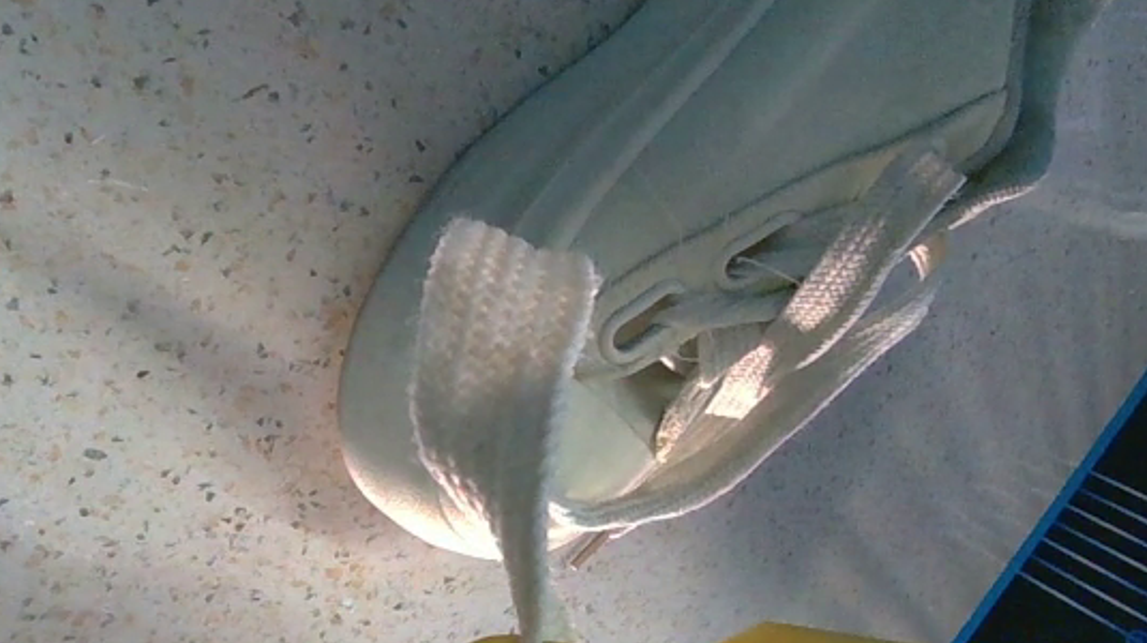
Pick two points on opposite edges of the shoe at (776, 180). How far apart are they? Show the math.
Physical size ≈ 9.8 cm
Edges: (620, 29), (920, 318)
Apparent size = √((920 − 620)² + (318 − 29)²) = 417 px
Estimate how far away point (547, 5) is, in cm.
19.6
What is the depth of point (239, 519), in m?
0.20
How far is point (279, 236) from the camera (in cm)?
18.0
